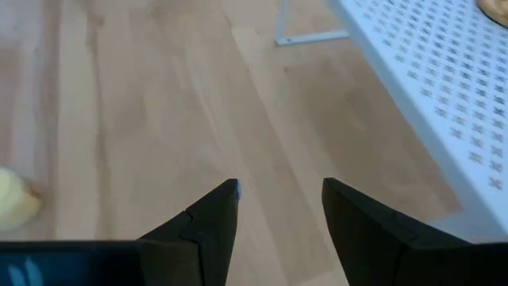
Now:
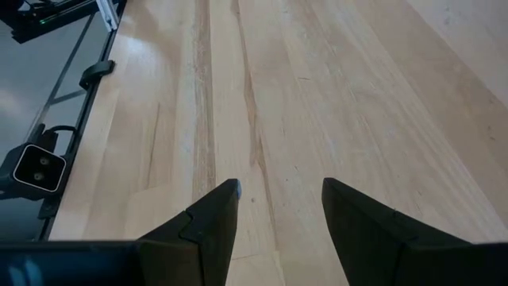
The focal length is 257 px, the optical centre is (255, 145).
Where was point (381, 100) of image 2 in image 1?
[222, 174]
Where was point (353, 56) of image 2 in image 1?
[205, 125]
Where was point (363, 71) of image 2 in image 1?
[211, 142]
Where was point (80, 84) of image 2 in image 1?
out of view
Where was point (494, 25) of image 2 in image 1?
[303, 115]
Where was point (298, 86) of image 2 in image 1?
[152, 153]
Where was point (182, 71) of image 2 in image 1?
[18, 115]
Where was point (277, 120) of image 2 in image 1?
[129, 189]
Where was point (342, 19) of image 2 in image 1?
[200, 84]
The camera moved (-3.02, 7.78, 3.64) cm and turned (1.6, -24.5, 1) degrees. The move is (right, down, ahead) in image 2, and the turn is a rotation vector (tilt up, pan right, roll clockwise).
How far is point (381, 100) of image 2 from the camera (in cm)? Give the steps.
Same point in image 1: (222, 174)
Lens distortion: small
With the camera's turn undone = (222, 174) rotated by (-1.6, 24.5, -1) degrees = (335, 182)
Disparity in y = 182 - 100 = 82 px
Pixels from centre = 182 - 145 = 37 px
Depth = (focal length * move down - pixels from centre * move ahead) / disparity = (257 * 7.78 - 37 * 3.64) / 82 = (1999.46 - 134.68) / 82 = 1864.78 / 82 = 22.7 cm
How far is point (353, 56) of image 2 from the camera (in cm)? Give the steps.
Same point in image 1: (205, 125)
Lens distortion: small
With the camera's turn undone = (205, 125) rotated by (-1.6, 24.5, -1) degrees = (316, 132)
Disparity in y = 132 - 56 = 76 px
Pixels from centre = 132 - 145 = -13 px
Depth = (focal length * move down - pixels from centre * move ahead) / disparity = (257 * 7.78 - (-13) * 3.64) / 76 = (1999.46 - (-47.32)) / 76 = 2046.78 / 76 = 26.9 cm
